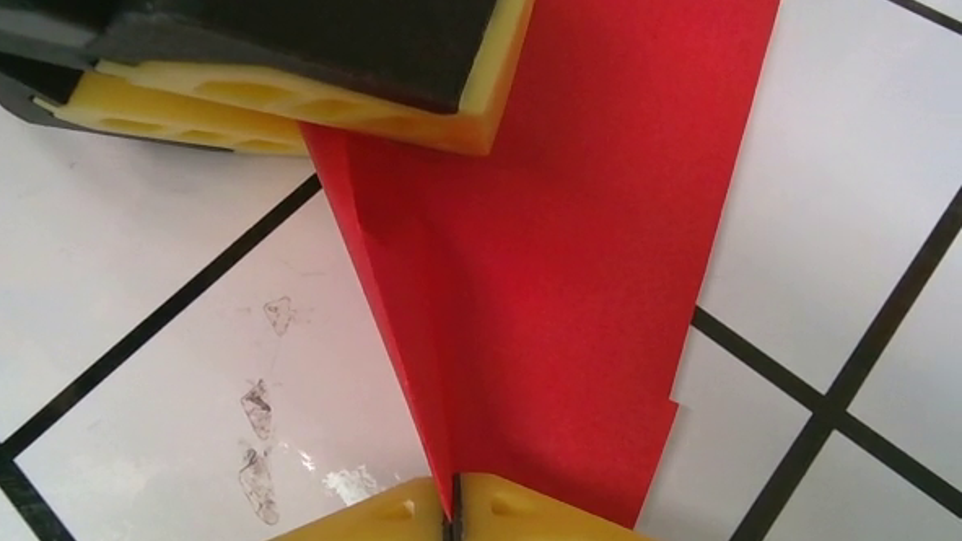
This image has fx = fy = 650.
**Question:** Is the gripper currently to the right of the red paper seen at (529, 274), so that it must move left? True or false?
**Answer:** False

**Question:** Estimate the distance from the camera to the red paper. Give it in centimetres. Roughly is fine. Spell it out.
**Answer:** Twelve centimetres

